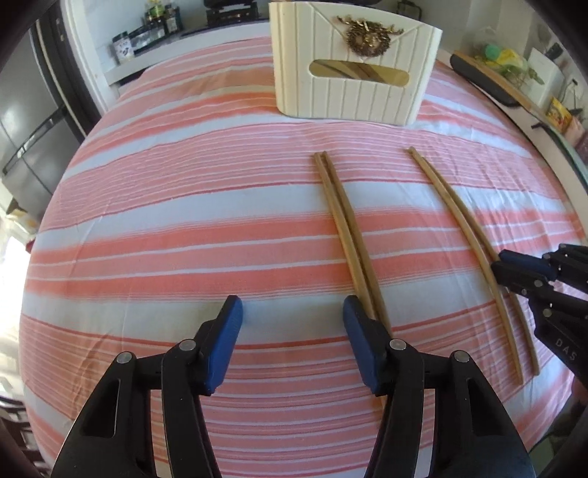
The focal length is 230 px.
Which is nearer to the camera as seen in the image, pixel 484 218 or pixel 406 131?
pixel 484 218

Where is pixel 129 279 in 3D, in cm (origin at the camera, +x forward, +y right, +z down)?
(12.8, -11.4, 2.5)

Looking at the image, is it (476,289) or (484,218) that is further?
(484,218)

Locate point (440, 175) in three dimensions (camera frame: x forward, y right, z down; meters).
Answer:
(0.169, 0.135, -0.062)

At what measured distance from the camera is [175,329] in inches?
4.51

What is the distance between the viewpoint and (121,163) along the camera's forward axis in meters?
0.187

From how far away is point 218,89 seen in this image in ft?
0.810

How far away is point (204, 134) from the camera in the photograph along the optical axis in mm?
196

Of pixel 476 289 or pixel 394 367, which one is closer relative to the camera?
pixel 394 367

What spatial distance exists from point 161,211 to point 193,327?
0.305 feet

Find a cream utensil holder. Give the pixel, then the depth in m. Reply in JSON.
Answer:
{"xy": [352, 77], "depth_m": 0.161}

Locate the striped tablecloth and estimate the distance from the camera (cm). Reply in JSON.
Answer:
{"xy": [183, 228], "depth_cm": 14.6}

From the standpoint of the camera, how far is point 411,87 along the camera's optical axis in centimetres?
16.0

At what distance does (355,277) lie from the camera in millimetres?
128

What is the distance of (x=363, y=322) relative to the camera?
0.299 feet

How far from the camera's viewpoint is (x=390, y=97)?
175 millimetres

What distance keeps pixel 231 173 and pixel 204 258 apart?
0.073 metres

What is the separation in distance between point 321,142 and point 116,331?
0.219 meters

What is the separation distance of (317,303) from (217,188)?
0.361 ft
